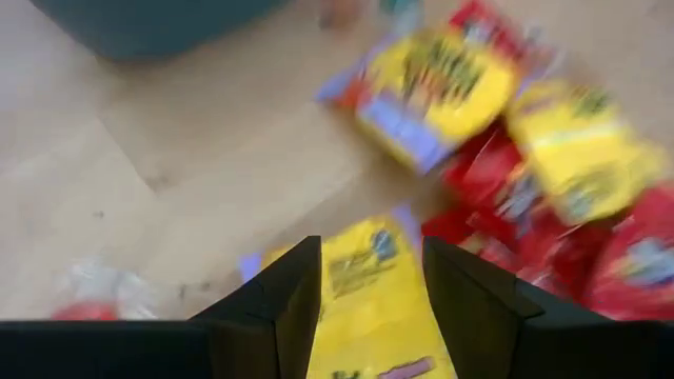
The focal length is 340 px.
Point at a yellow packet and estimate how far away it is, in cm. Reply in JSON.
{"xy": [595, 166], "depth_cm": 14.7}
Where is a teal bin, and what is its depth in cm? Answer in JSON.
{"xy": [132, 30], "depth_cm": 13.6}
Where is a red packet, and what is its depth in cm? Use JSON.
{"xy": [633, 279], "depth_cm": 12.9}
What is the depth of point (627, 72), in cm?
22.2
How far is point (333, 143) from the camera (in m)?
0.17
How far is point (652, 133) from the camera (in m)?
0.21
